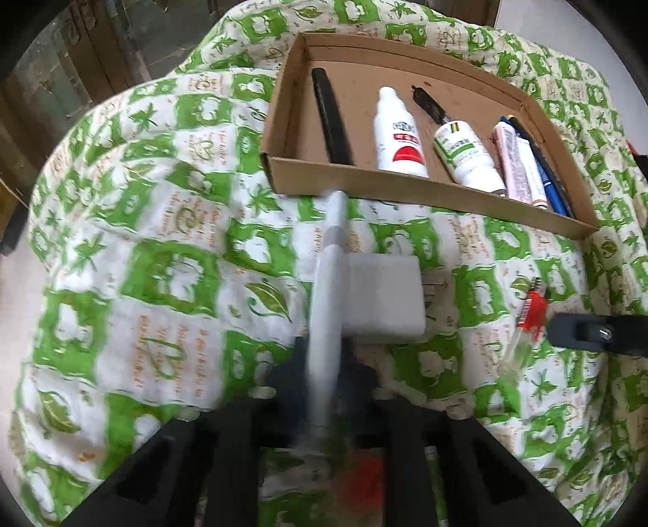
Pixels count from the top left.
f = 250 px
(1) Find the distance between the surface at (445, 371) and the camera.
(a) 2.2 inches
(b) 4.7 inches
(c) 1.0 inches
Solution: b
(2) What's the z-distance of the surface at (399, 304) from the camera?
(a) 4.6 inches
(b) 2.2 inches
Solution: a
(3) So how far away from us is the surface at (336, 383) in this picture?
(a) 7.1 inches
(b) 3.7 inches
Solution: b
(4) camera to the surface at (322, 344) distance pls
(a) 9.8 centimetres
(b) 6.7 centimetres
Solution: a
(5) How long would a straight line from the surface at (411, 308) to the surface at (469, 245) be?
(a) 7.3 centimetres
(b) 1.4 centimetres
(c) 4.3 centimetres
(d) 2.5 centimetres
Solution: a
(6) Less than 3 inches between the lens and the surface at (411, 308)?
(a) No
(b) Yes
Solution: a
